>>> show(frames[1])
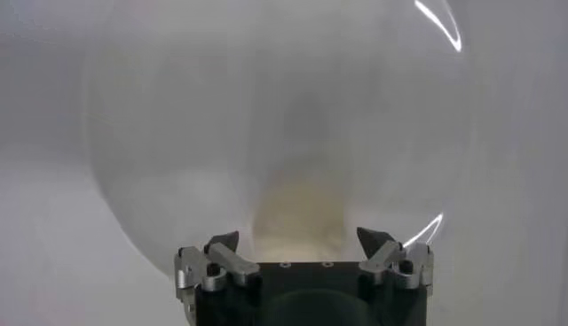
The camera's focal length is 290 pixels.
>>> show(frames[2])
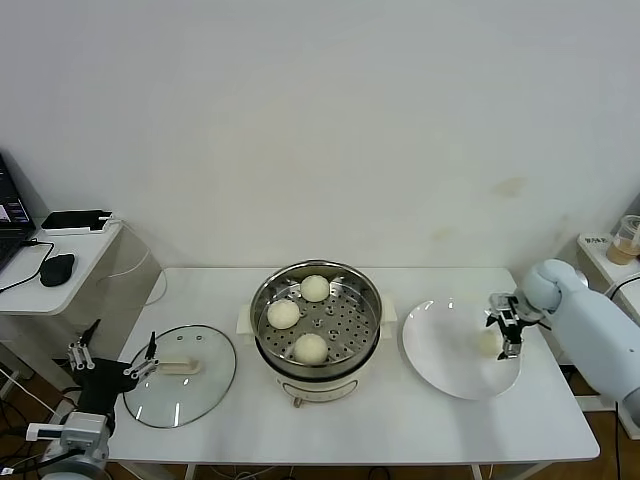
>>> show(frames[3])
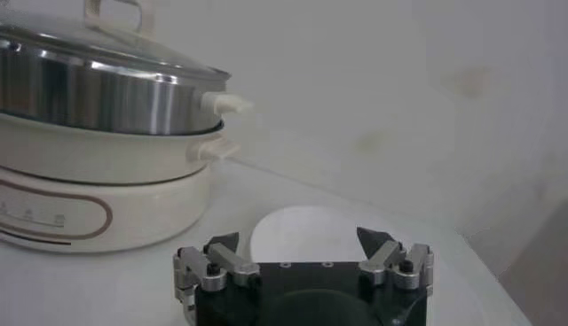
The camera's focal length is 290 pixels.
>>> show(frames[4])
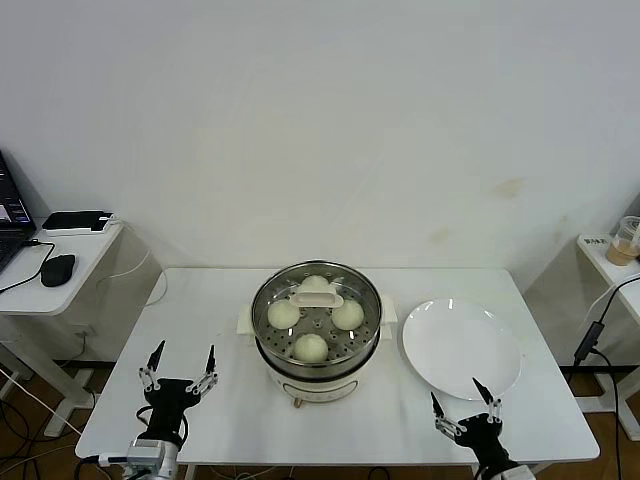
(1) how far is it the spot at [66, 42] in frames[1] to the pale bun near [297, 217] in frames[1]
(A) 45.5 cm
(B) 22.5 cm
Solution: B
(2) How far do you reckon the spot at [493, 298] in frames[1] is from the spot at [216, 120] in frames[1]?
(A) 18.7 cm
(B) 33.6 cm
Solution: B
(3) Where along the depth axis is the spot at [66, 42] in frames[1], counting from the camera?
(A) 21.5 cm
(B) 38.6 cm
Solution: A
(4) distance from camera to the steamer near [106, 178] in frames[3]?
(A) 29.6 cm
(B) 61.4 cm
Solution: A
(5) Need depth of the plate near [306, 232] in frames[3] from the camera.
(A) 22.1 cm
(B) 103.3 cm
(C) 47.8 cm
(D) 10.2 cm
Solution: C
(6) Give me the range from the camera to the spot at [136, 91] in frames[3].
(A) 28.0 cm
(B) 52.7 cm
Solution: A
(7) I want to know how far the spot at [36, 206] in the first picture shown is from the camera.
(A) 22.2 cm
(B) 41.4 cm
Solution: A
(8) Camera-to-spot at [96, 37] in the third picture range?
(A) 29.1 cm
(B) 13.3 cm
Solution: A
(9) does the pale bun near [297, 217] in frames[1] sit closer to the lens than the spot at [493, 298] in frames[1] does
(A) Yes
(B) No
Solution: A
